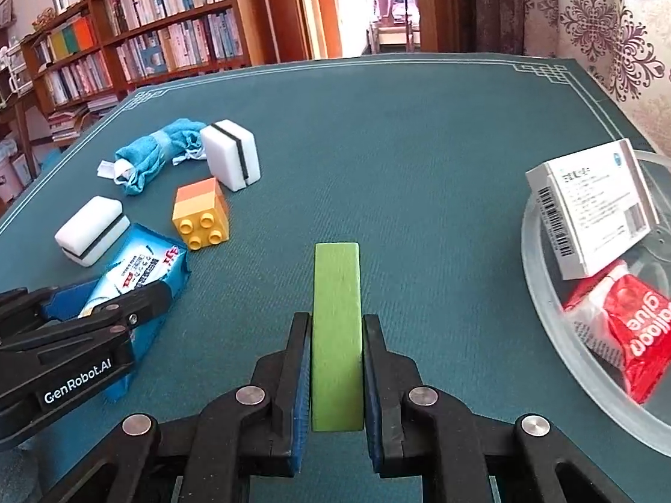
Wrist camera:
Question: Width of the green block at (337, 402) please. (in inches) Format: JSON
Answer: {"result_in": 0.6}

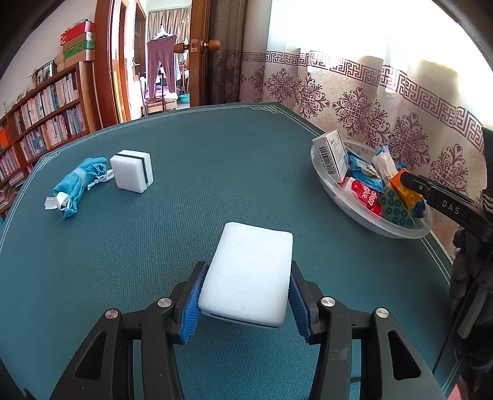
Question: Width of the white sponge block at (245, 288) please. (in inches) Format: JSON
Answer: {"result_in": 1.7}

